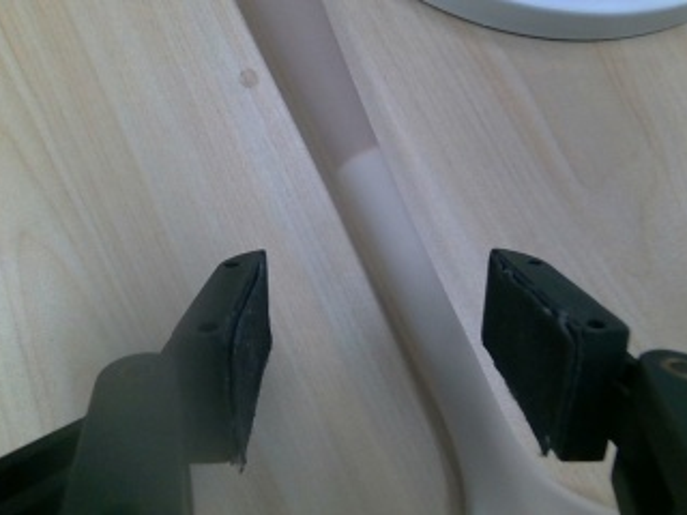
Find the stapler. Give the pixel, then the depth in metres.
no stapler visible
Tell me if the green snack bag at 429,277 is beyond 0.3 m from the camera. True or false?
not visible
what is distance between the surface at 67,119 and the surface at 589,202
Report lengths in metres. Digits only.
0.164
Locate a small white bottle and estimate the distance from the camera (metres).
no small white bottle in this image
